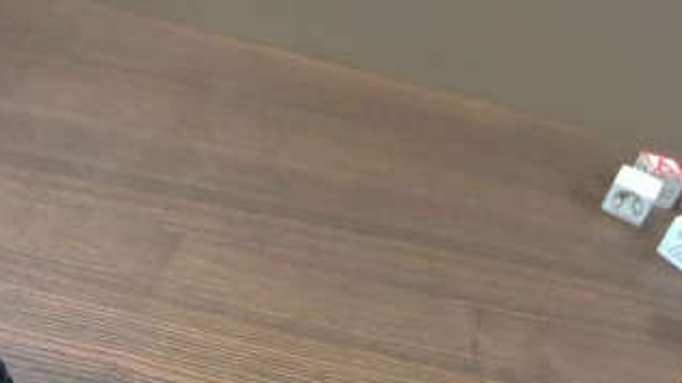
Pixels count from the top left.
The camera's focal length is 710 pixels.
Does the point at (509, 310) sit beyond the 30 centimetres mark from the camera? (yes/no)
yes
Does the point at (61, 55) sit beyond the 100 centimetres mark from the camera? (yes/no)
no
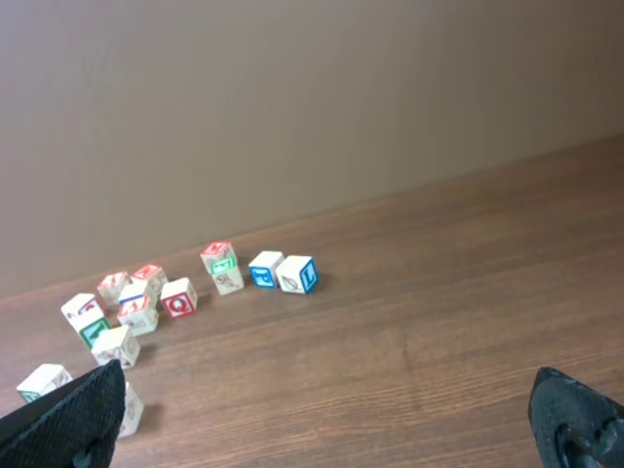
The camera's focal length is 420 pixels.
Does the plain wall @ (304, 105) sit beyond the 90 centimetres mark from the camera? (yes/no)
no
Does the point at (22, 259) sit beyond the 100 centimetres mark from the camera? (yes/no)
no
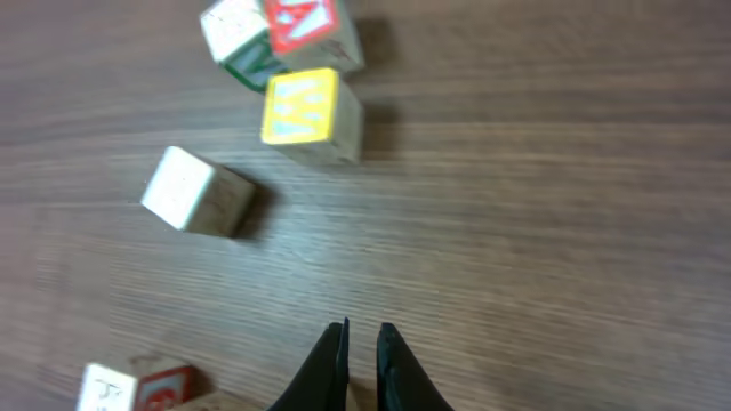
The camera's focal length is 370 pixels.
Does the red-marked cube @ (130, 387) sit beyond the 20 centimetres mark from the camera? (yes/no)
no
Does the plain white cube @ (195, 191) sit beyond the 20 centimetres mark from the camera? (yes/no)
no
